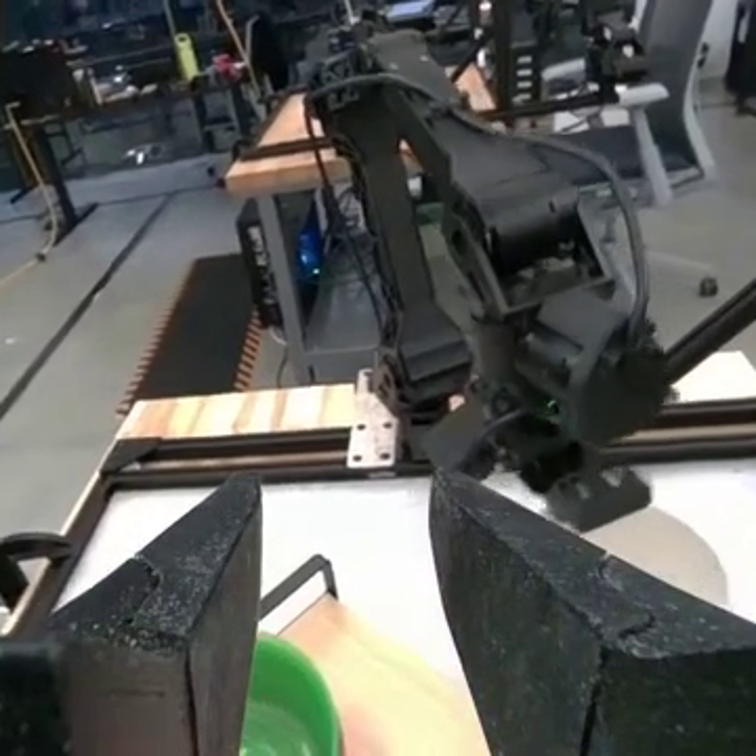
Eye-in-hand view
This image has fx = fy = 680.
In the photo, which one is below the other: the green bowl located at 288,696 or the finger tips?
The green bowl located at 288,696 appears below the finger tips in the photo.
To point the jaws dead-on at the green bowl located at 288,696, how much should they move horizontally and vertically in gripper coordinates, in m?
It's 0.01 metres left and 0.19 metres down.
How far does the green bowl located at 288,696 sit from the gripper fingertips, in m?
That's about 0.25 metres.
